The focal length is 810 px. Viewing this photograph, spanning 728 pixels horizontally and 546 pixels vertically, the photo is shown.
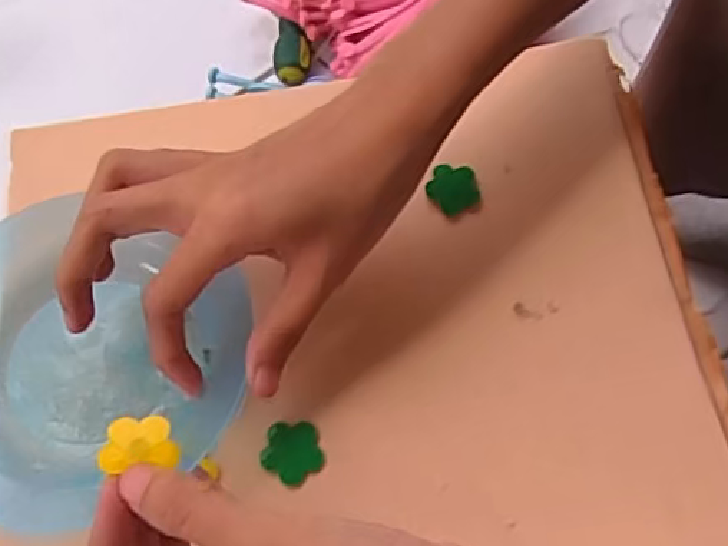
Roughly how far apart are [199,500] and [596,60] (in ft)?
0.842

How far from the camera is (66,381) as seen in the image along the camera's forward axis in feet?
1.049

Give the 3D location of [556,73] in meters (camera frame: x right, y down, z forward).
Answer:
(0.087, -0.090, 0.362)

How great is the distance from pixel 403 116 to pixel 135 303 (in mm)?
140

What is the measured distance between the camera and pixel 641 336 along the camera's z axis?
0.329 m

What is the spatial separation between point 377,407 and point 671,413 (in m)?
0.113

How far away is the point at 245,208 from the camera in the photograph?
269mm

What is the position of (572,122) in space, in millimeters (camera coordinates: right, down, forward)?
(92, -67, 357)

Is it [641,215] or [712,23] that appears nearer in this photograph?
[641,215]

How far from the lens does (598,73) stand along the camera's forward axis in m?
0.361

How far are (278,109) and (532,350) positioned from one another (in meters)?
0.154

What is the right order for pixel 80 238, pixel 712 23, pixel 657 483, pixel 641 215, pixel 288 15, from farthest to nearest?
pixel 288 15
pixel 712 23
pixel 641 215
pixel 657 483
pixel 80 238

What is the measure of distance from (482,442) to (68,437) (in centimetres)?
15.7

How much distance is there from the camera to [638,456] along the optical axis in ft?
1.031

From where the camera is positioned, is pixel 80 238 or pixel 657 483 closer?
pixel 80 238

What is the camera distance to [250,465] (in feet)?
1.038

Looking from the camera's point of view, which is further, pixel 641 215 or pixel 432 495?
pixel 641 215

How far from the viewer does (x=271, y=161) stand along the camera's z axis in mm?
275

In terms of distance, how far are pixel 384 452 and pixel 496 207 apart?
11.3 centimetres

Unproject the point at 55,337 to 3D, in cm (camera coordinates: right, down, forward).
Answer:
(-12.6, 2.6, 32.9)

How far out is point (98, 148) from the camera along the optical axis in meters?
0.362

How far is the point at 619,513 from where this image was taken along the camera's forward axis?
0.307 metres

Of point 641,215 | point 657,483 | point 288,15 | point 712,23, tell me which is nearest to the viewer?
point 657,483
